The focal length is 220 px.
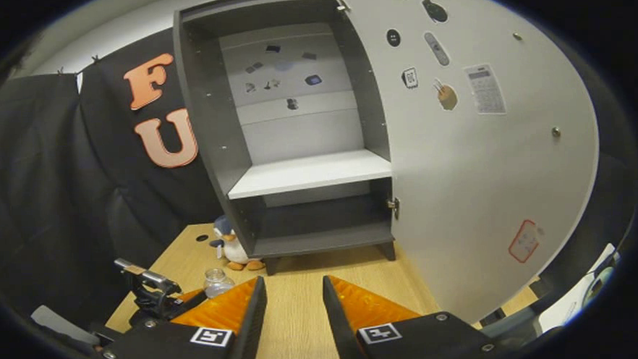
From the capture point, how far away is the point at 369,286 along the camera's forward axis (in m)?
0.475

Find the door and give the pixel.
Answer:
(475, 165)

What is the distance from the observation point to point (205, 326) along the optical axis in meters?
0.066

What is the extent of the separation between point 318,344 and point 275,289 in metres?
0.227

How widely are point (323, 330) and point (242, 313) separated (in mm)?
404

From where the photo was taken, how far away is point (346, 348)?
6.4 centimetres

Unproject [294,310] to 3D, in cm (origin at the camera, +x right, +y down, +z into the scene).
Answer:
(-4.9, 35.2, 43.4)

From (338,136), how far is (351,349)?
758 mm

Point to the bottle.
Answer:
[217, 281]

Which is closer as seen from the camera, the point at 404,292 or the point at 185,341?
the point at 185,341

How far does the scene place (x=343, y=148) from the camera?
788mm

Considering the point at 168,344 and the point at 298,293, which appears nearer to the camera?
the point at 168,344

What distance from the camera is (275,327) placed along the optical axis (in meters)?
0.392

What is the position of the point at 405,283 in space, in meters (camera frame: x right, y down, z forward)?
(0.232, 0.285, 0.462)

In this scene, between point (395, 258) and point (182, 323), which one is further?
point (395, 258)

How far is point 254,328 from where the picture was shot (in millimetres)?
78

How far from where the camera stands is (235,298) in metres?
0.101

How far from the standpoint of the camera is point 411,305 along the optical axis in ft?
1.267
